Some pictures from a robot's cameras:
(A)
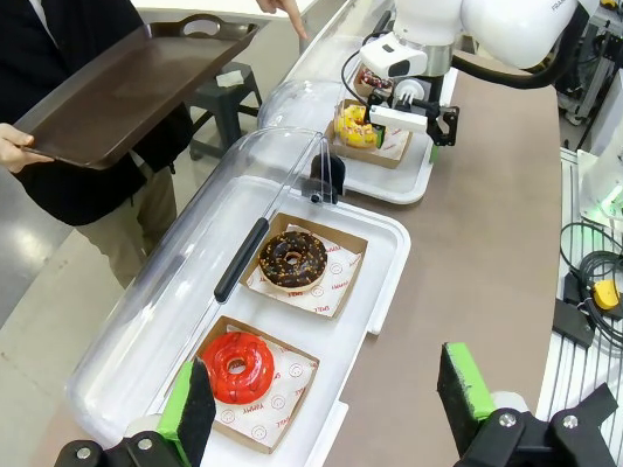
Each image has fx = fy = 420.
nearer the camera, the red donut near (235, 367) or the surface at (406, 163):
The red donut near (235, 367).
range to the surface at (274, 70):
246 cm.
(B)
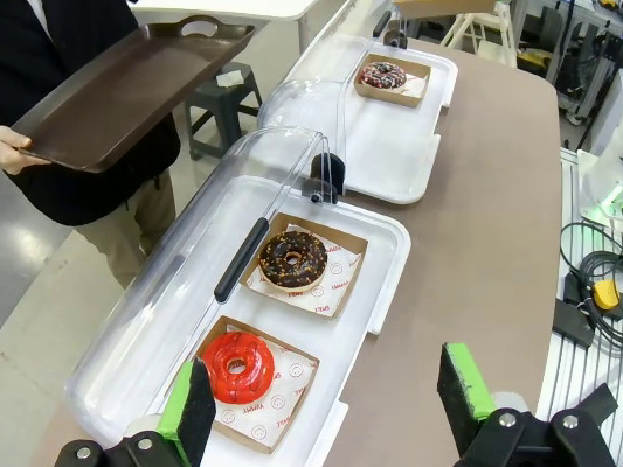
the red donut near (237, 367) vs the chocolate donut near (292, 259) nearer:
The red donut.
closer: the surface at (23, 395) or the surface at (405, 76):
The surface at (405, 76).
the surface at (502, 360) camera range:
55 cm.
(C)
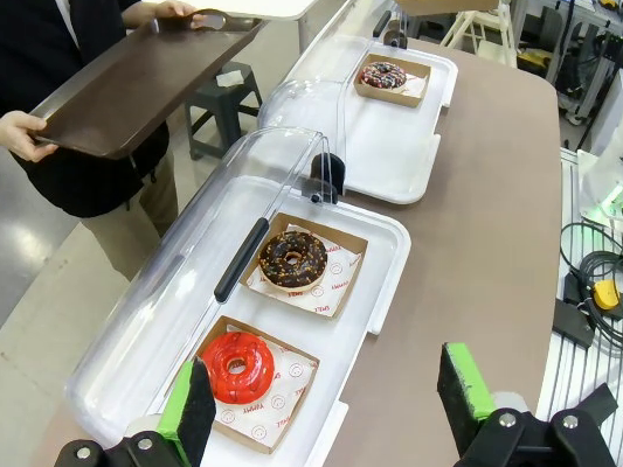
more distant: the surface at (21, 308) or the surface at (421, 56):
The surface at (21, 308).
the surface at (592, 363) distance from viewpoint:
71 cm.
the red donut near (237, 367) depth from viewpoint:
51 cm.
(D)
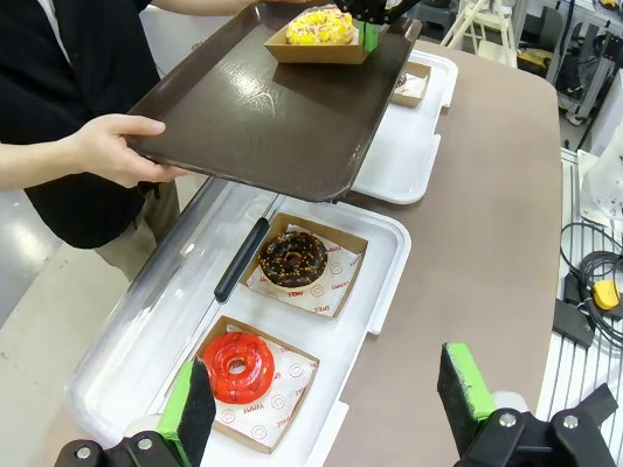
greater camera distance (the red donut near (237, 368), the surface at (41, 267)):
The surface at (41, 267).
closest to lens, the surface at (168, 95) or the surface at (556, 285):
The surface at (168, 95).
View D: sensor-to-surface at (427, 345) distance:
56 cm.
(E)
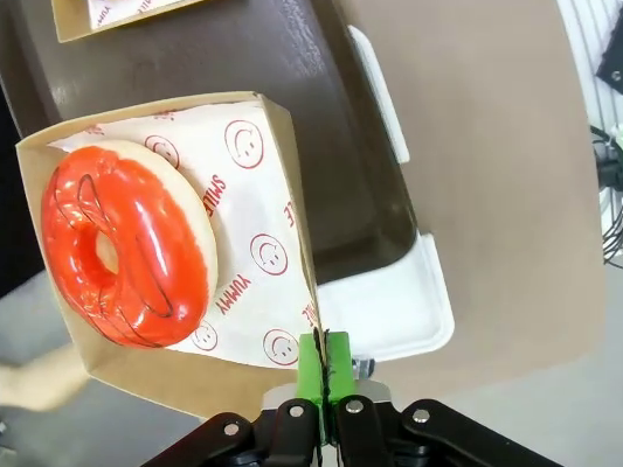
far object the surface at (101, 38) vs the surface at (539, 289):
The surface at (539, 289).
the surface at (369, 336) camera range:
58 cm.
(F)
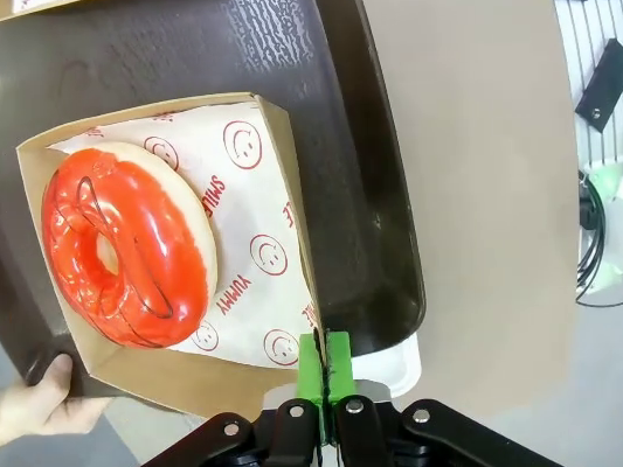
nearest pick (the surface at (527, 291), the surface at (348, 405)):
The surface at (348, 405).
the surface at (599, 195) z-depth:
59 cm.
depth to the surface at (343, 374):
12 cm.
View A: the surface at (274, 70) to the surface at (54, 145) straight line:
219 cm.
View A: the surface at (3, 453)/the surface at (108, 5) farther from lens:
The surface at (3, 453).
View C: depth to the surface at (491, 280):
63 cm.
